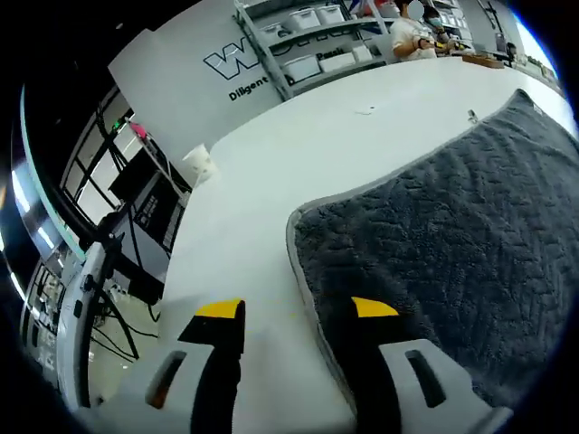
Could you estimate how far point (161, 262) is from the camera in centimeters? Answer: Approximately 142 cm.
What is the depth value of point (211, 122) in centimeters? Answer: Approximately 208 cm.
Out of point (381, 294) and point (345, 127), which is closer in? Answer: Point (381, 294).
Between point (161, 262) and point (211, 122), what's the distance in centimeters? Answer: Approximately 176 cm.
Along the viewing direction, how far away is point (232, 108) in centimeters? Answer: Approximately 207 cm.
